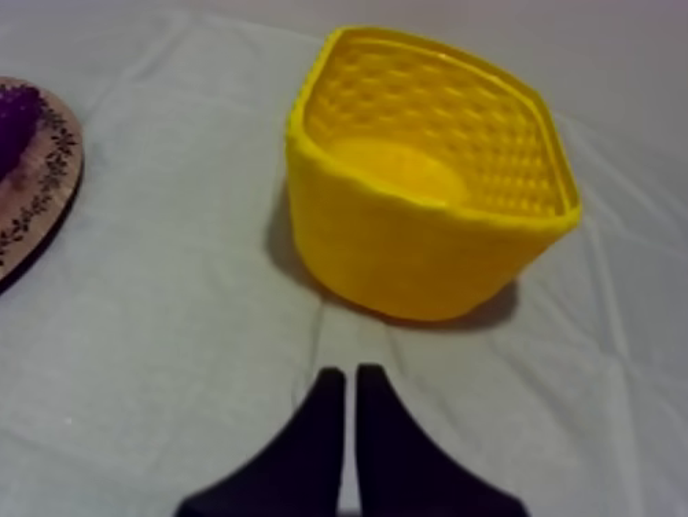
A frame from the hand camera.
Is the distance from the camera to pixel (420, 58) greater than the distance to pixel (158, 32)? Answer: No
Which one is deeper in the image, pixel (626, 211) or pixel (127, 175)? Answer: Pixel (626, 211)
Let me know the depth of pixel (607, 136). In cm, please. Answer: 61.6 cm
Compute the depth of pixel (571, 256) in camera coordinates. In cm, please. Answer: 43.1 cm
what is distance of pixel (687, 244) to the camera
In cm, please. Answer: 50.0 cm
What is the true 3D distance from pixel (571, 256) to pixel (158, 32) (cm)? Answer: 48.8 cm
